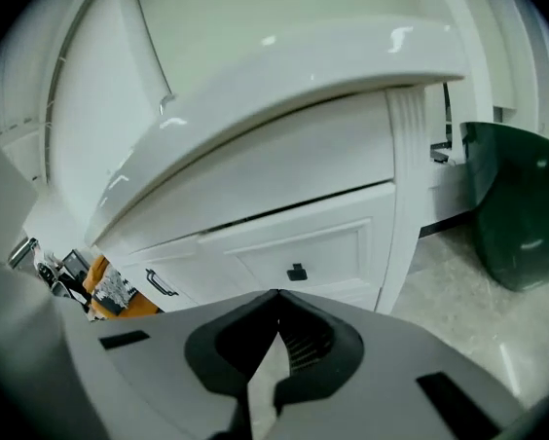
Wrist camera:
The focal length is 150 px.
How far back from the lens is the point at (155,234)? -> The point at (155,234) appears at a camera distance of 9.7 in.
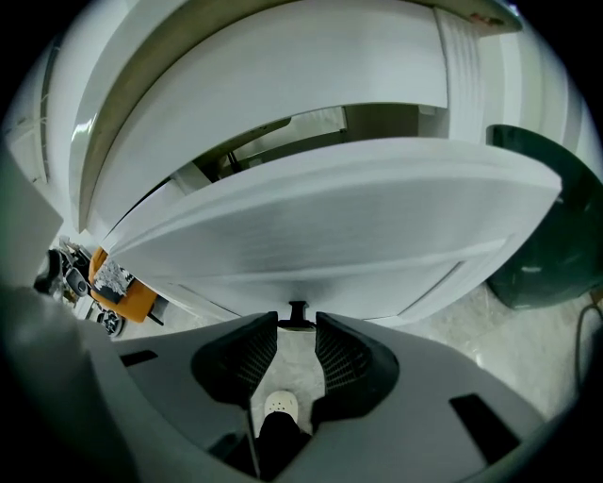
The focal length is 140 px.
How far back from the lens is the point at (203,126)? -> The point at (203,126) appears at a camera distance of 3.3 in.
